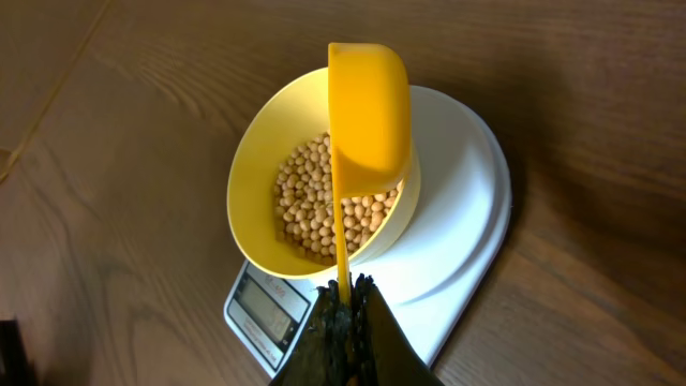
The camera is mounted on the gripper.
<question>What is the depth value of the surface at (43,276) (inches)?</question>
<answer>roughly 19.1 in</answer>
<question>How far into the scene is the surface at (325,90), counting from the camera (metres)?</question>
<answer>roughly 0.203 m</answer>
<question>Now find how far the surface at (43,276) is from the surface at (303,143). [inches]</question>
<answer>roughly 19.6 in</answer>
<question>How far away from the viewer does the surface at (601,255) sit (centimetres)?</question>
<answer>roughly 17.7 cm</answer>
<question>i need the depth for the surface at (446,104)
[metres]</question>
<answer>roughly 0.204 m</answer>
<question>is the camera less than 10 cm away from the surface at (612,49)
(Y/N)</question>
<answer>N</answer>
